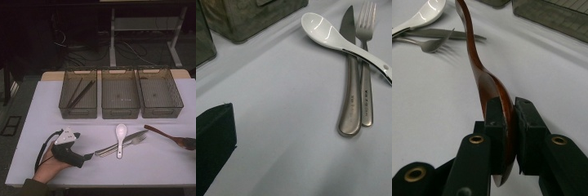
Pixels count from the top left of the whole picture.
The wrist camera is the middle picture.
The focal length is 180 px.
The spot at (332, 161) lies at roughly 12.9cm from the camera.
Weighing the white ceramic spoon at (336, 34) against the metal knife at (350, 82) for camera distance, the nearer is the metal knife.
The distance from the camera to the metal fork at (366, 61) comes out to 18.6cm.
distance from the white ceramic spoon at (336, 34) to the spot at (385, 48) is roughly 6.7cm
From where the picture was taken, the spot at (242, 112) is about 15.4cm away.
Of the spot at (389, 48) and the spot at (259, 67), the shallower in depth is the spot at (259, 67).
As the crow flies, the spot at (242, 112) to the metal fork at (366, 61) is 13.5cm.
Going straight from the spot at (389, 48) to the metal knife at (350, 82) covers 9.5cm.
